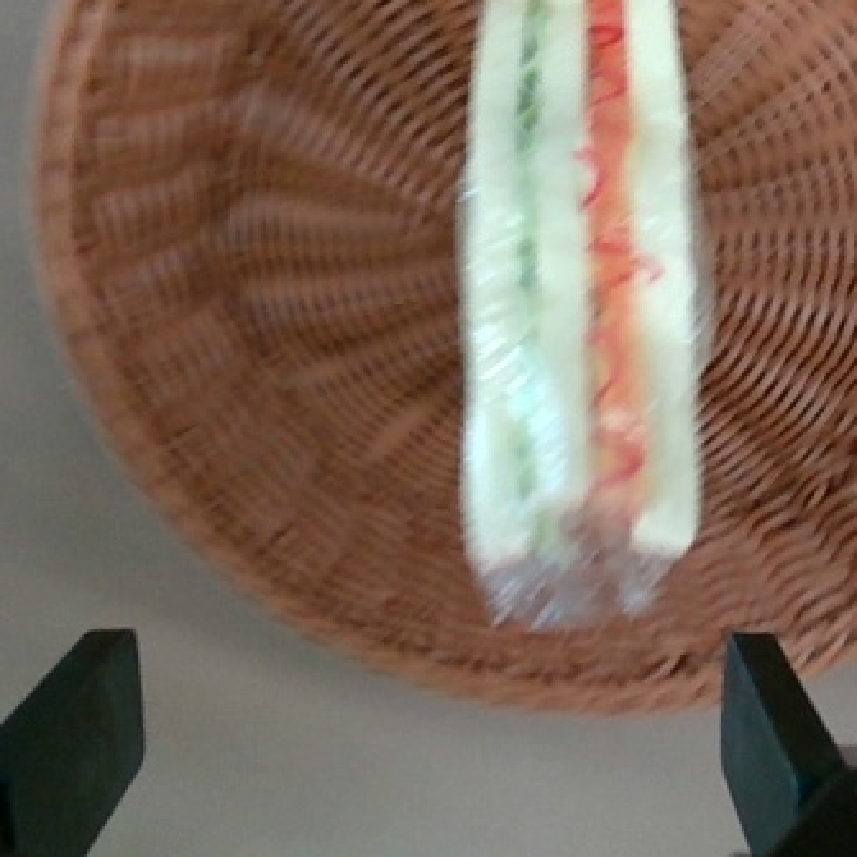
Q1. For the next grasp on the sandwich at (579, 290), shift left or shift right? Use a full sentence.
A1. Horizontally, the sandwich at (579, 290) is offset from the gripper to the right.

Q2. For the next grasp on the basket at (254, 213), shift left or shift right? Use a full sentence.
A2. Horizontally, the basket at (254, 213) is offset from the gripper to the left.

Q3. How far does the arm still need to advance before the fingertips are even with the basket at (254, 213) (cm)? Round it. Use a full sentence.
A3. Measured along the approach axis, the fingertips are short of the basket at (254, 213) by 16 centimeters.

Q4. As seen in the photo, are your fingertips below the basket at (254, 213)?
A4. Yes.

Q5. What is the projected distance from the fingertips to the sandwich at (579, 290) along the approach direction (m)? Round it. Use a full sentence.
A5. The along-axis distance from the fingertips to the sandwich at (579, 290) works out to 0.06 meters.

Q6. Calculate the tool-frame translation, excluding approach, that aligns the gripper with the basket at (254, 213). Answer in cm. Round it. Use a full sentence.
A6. The alignment correction needed for the basket at (254, 213) in the gripper frame is 7 centimeters left and 6 centimeters up.

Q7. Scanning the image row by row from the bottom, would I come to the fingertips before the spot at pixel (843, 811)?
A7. No.

